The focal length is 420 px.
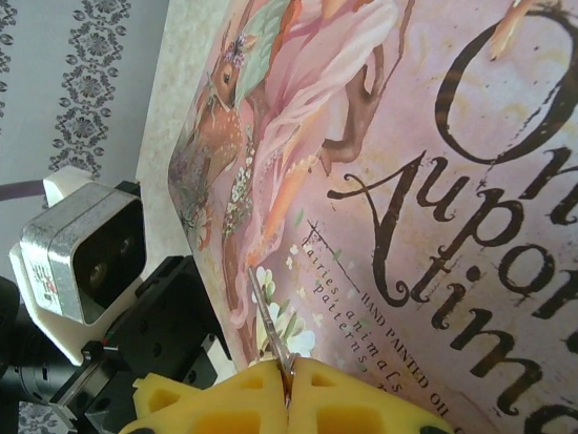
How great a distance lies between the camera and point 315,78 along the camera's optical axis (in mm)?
118

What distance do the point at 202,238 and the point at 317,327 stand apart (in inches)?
3.03

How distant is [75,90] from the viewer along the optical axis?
23.19 inches

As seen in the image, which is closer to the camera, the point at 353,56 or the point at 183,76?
the point at 353,56

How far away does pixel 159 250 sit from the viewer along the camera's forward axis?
18.49 inches

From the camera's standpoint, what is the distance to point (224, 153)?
16.2 cm

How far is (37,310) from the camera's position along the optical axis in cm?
15.8

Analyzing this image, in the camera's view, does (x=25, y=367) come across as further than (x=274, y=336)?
Yes

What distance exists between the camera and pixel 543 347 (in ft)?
0.207

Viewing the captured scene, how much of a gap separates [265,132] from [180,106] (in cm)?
36.2

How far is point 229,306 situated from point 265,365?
0.060 m

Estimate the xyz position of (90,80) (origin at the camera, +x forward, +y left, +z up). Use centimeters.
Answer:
(59.7, 28.8, 19.8)

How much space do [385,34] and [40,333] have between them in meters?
0.202

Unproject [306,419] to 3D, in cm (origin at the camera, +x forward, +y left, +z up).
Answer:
(6.5, -0.3, -3.3)

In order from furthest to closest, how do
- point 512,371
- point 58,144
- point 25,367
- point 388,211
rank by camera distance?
point 58,144 > point 25,367 > point 388,211 > point 512,371

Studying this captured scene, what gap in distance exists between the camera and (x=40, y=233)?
0.473 ft

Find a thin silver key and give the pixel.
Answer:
(270, 324)

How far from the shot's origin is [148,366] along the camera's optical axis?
181 mm
